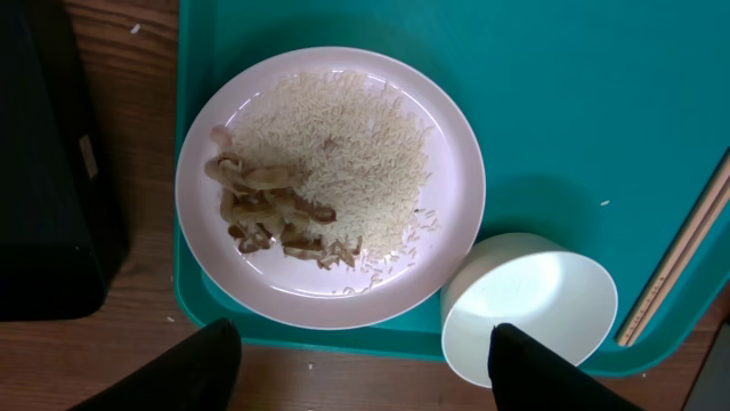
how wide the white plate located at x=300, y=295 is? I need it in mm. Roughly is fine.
182

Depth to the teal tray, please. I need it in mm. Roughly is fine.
227

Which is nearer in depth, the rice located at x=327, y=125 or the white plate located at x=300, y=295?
rice

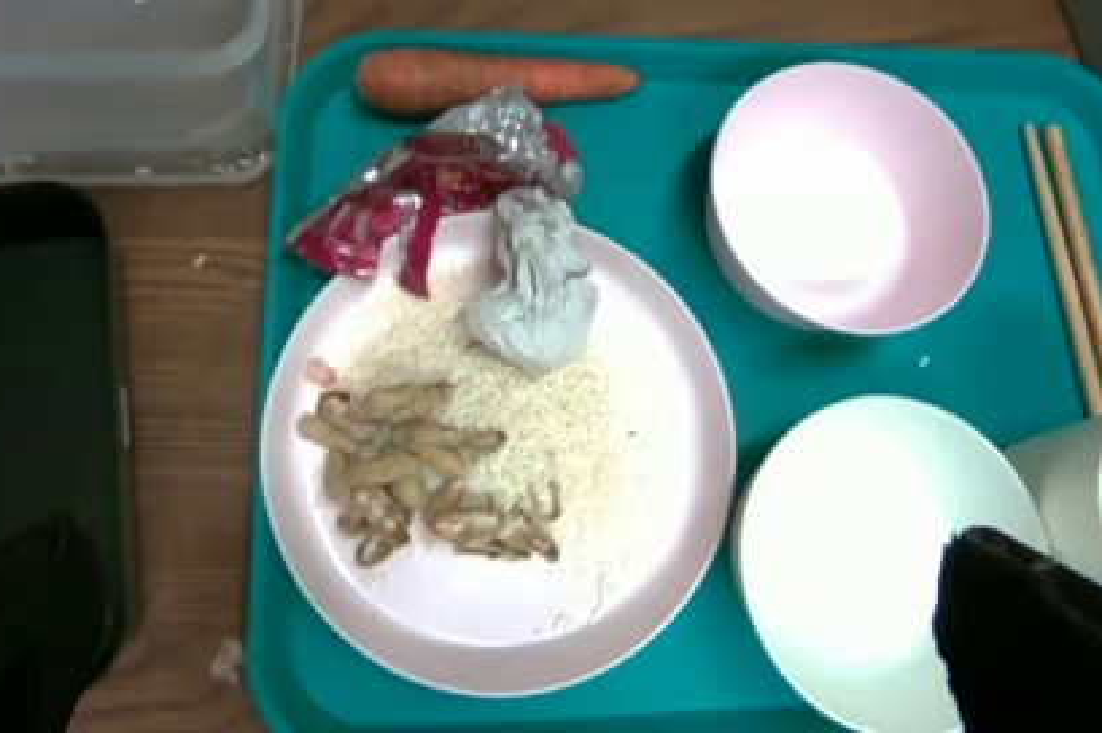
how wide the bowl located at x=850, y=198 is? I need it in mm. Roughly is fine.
114

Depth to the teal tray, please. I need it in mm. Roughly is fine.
343

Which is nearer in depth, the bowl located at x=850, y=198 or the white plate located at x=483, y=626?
white plate

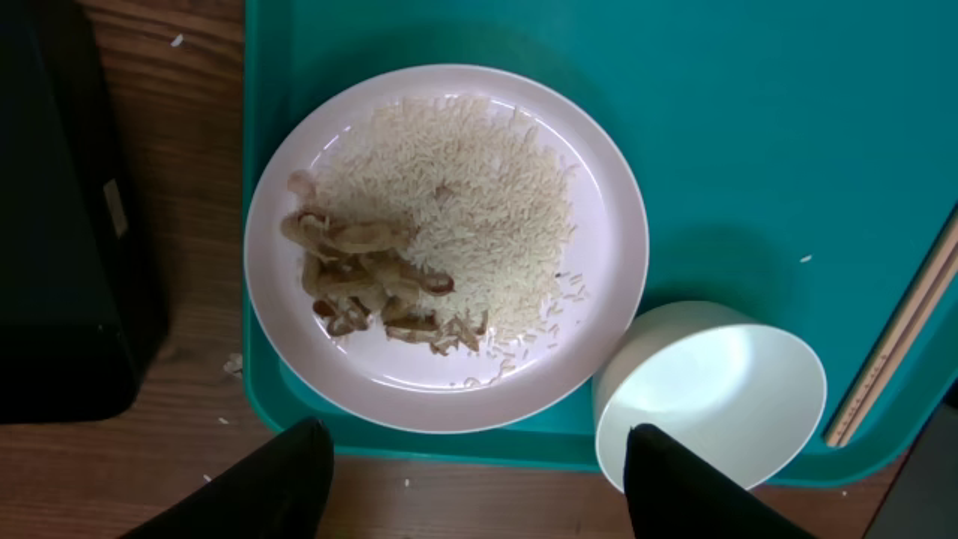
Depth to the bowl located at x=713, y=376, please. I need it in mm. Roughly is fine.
288

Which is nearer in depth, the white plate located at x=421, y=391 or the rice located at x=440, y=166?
rice

